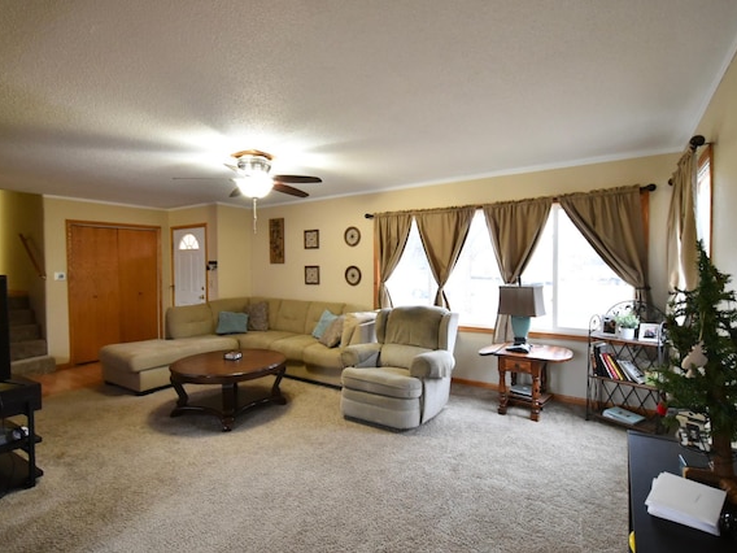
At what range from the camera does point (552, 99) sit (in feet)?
8.27

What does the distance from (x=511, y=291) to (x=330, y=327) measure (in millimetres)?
2244

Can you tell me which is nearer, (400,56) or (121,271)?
(400,56)

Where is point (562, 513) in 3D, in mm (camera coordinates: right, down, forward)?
(1125, 1374, 2264)

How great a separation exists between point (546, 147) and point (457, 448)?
2.73 metres

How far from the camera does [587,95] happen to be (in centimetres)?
248

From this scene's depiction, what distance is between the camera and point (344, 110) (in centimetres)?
266

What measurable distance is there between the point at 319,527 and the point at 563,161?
12.8 feet

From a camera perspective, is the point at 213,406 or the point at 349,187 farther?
the point at 349,187

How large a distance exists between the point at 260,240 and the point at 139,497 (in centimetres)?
472

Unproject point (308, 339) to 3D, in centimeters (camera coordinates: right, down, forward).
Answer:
(-81, 84, 522)

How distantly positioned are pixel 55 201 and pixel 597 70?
6.69 metres

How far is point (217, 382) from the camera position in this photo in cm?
343

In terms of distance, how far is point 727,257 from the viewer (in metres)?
2.12

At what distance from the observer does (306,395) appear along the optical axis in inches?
172

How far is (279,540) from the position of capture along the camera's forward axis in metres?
2.05

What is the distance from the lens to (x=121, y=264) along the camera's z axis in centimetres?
637

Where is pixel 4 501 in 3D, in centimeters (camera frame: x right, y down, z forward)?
(-226, 140, 241)

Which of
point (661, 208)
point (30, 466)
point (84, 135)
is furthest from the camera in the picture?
point (661, 208)

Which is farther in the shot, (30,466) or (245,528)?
(30,466)

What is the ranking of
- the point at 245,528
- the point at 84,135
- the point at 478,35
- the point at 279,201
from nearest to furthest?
the point at 478,35, the point at 245,528, the point at 84,135, the point at 279,201

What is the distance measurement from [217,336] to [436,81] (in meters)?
4.52

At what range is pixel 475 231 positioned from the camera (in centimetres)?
470
